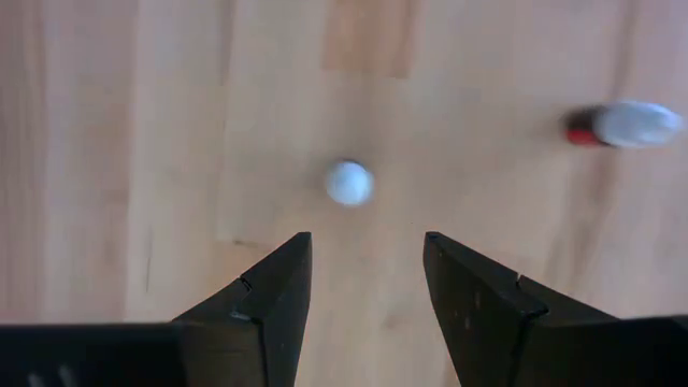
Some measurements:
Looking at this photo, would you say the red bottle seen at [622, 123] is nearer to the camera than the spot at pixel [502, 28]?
Yes.
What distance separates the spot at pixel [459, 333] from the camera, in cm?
Approx. 8.5 cm.
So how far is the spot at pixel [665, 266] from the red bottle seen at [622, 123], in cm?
Approx. 9.7 cm.
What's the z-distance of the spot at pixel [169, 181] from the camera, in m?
Approx. 0.178 m.
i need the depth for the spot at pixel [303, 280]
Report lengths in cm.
Approx. 8.5 cm.
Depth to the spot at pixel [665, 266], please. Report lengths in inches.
Approx. 7.1 in.
